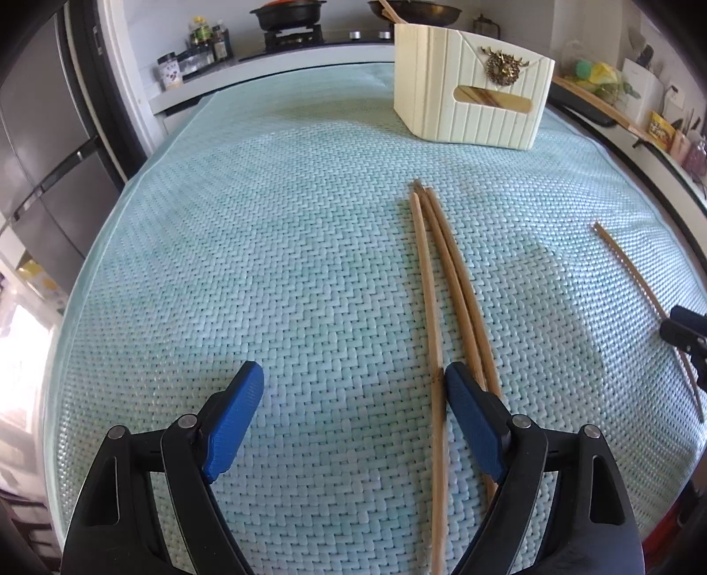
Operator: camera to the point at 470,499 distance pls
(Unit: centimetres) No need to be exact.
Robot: 8
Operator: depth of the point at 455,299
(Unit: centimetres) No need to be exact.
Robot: 14
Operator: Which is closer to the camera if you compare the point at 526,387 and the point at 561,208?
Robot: point at 526,387
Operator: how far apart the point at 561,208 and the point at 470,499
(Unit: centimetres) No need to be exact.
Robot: 24
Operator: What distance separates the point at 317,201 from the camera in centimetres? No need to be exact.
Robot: 19
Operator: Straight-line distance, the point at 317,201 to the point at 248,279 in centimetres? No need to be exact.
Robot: 8
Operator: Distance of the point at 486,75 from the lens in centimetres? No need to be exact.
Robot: 17
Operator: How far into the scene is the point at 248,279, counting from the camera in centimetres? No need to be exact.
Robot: 15
